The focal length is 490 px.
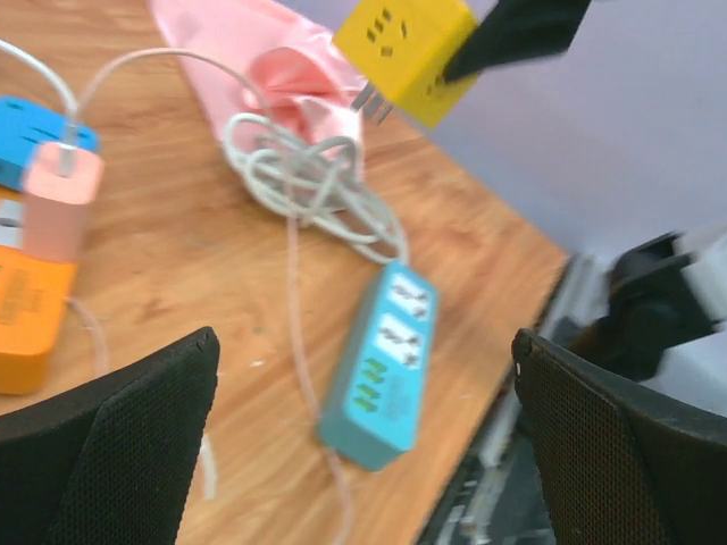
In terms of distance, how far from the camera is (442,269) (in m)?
0.485

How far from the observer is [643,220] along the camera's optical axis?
652 mm

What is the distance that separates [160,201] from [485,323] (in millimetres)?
297

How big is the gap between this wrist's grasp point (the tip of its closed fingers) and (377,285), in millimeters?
224

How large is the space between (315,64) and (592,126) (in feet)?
1.240

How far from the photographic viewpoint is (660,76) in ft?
1.914

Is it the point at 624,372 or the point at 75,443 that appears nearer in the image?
the point at 75,443

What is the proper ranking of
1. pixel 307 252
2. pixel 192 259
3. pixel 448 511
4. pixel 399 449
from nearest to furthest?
pixel 399 449, pixel 448 511, pixel 192 259, pixel 307 252

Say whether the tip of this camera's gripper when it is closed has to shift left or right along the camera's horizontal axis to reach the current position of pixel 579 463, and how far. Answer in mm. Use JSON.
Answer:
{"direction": "right", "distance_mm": 45}

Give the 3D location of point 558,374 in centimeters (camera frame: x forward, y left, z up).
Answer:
(11.3, -4.5, -2.4)

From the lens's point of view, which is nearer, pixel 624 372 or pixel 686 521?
pixel 686 521

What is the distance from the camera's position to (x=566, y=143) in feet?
2.179

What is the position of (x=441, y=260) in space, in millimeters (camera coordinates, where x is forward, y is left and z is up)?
(495, -78, 12)

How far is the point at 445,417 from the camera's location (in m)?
0.351

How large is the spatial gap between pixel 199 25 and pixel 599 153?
527mm

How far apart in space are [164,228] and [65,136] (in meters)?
0.093

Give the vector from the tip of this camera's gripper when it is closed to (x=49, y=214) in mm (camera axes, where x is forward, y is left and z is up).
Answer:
(75, 144, 47)

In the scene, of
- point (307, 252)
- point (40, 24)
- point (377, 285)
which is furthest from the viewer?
point (40, 24)

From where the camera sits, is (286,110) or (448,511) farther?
(286,110)

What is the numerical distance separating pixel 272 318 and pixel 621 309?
0.866 ft

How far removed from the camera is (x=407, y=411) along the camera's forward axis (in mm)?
293

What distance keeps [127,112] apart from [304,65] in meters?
0.180

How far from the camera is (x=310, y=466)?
0.275 metres

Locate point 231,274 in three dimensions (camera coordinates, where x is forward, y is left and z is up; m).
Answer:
(0.344, 0.092, -0.001)

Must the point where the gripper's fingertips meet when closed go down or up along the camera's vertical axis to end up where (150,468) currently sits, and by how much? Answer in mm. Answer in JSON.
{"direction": "down", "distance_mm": 22}

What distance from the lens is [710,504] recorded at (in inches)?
2.44

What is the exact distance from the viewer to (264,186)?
0.378 metres
